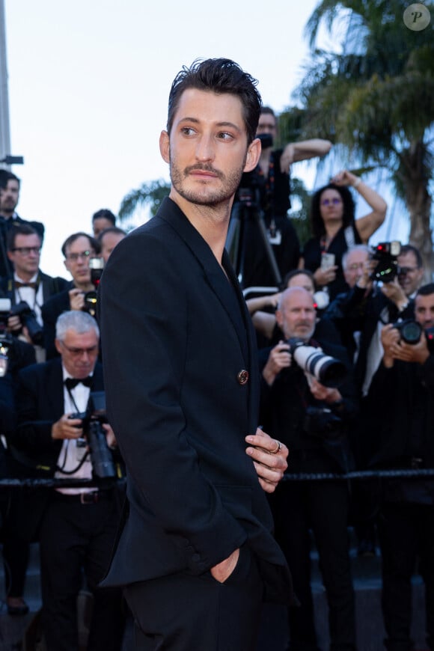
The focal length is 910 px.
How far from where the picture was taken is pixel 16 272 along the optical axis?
5742 millimetres

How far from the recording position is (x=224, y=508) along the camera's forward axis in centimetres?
177

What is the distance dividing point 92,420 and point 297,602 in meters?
2.34

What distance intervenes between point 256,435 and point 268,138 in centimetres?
380

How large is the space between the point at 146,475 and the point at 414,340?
3.03 metres

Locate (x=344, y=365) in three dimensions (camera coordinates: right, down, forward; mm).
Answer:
(564, 177, 4035)

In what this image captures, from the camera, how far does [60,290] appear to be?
229 inches

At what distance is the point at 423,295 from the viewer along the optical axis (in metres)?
4.95

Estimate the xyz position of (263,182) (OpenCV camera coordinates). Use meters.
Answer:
(0.29, -0.90, 5.75)

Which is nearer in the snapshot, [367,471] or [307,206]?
[367,471]

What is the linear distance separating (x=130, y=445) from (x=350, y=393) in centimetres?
310

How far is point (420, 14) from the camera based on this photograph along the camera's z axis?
1000 cm

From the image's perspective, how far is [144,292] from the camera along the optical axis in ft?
5.82

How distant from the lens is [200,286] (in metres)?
1.88

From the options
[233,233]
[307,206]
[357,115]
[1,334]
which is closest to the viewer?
[1,334]

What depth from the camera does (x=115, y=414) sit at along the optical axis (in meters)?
1.75

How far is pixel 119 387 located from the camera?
1735 mm

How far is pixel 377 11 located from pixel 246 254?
39.3 ft

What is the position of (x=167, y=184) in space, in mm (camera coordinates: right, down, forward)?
(-1300, -3742, 24203)

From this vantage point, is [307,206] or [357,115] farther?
[307,206]

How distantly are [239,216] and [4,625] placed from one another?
8.85ft

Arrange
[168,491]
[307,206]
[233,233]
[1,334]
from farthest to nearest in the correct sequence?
[307,206], [233,233], [1,334], [168,491]

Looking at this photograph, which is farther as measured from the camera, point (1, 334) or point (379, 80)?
point (379, 80)
